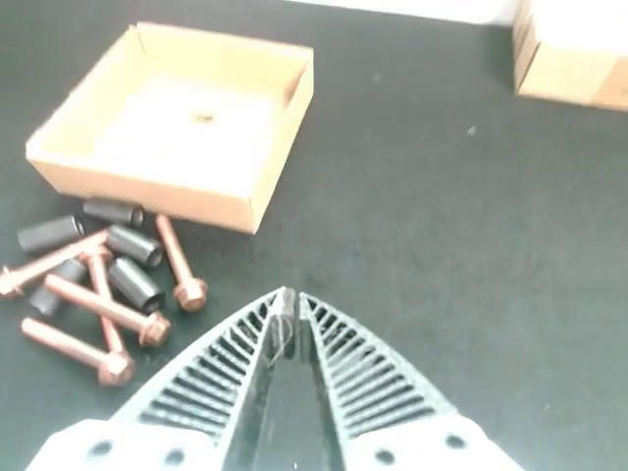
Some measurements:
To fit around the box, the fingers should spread 16.5 centimeters.
